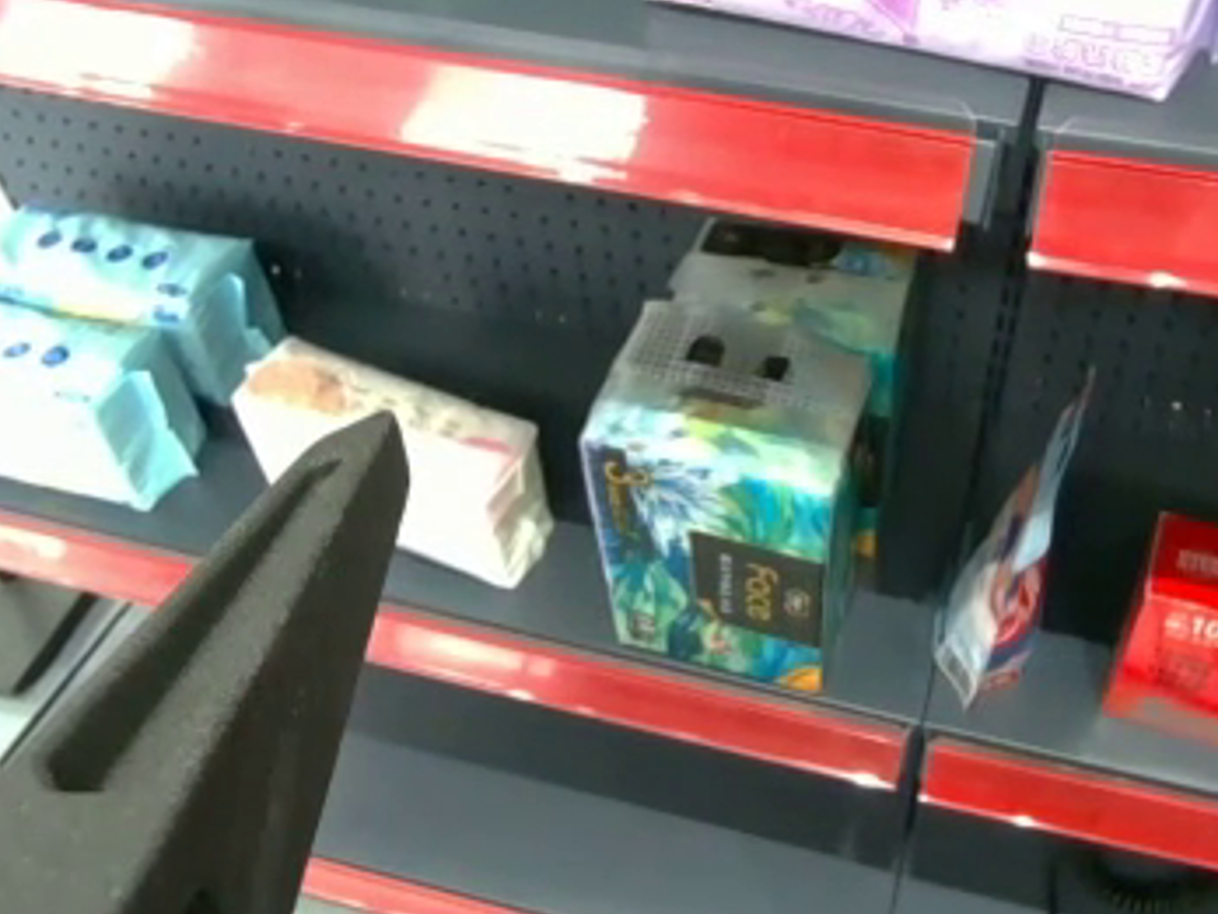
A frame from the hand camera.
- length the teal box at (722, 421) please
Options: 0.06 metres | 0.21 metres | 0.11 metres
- 0.21 metres
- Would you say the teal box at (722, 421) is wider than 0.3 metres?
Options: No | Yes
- No
